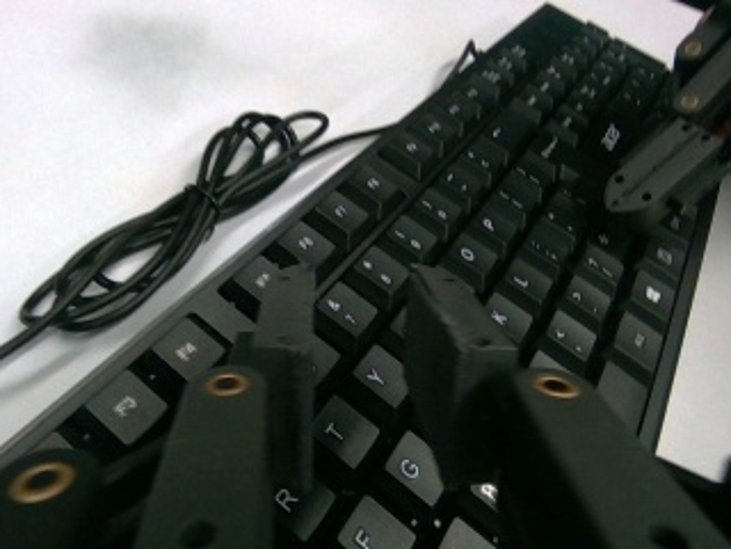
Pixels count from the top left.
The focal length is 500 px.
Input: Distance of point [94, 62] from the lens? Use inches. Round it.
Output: 8 in
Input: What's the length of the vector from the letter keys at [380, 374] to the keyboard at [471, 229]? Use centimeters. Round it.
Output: 7 cm
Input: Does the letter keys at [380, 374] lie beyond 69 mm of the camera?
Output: Yes
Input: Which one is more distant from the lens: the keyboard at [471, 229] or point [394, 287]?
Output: The keyboard at [471, 229]
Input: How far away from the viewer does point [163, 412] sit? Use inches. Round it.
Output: 4 in
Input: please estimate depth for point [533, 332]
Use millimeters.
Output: 161 mm
